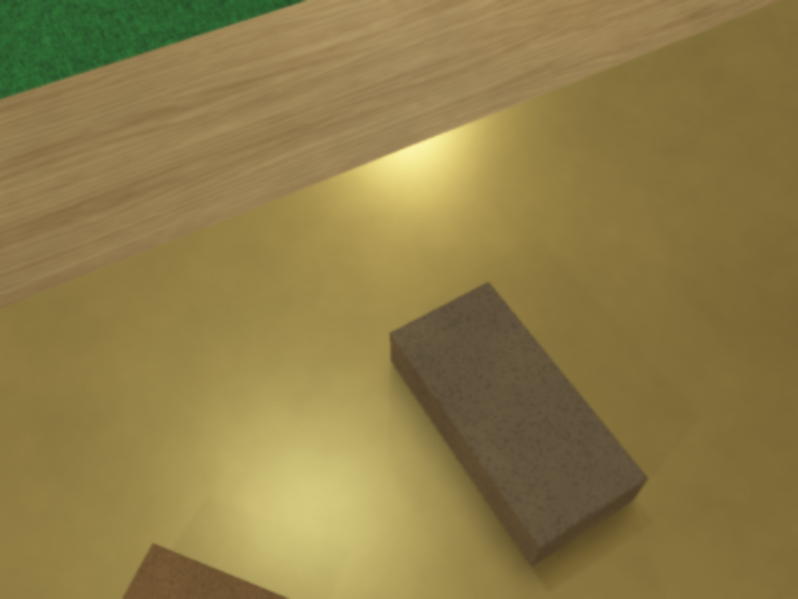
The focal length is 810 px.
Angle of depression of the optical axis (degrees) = 57
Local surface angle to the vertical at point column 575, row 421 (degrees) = 90
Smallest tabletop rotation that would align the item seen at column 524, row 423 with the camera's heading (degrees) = 30
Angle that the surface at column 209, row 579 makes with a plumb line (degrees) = 90
